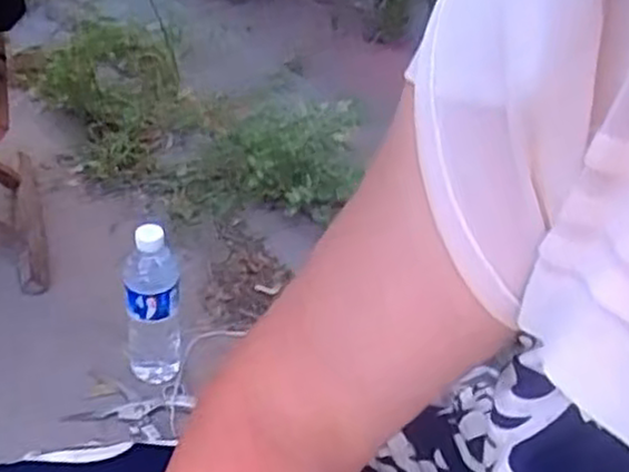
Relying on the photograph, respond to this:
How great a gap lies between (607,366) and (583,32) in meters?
0.101

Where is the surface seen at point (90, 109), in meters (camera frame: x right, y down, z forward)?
(-0.387, -0.218, 1.370)

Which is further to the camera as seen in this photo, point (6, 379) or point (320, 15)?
point (320, 15)

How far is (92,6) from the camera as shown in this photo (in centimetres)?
174.0

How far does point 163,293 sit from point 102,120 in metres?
0.568

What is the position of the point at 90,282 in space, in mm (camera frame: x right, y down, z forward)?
(-313, 65, 1108)

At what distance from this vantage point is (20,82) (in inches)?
57.13

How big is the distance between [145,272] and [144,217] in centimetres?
36.0

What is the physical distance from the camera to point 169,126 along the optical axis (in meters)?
1.381

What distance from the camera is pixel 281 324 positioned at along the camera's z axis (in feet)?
1.175

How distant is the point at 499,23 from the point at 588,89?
0.108 ft

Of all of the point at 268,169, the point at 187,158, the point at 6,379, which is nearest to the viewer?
the point at 6,379

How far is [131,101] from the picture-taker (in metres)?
1.422

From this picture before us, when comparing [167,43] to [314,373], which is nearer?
[314,373]

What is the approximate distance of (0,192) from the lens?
121.7 cm

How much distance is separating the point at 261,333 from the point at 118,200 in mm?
950

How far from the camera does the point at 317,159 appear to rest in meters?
1.215

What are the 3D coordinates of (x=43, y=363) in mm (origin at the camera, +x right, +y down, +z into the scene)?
(-344, 162, 1007)

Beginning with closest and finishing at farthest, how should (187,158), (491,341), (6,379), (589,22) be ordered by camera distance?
(589,22)
(491,341)
(6,379)
(187,158)

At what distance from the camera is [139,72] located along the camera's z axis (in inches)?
58.62

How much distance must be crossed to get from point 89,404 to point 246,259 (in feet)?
1.075

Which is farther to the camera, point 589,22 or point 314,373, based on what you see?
point 314,373

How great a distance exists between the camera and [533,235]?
263 millimetres
